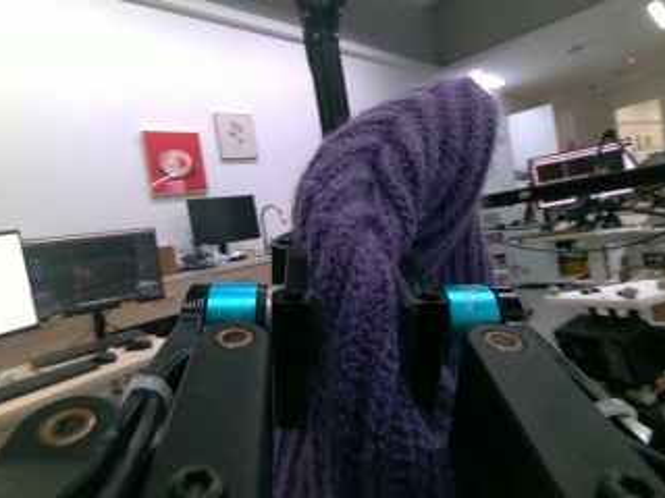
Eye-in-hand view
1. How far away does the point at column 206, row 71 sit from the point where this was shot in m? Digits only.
3.75
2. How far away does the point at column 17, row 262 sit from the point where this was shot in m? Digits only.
1.51
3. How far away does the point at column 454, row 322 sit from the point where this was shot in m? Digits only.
0.08
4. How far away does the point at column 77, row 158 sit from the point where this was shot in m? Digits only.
2.94
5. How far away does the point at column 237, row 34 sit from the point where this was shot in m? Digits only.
4.04
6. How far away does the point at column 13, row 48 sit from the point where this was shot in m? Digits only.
2.71
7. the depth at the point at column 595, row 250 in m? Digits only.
2.53
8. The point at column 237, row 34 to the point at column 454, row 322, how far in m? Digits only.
4.51
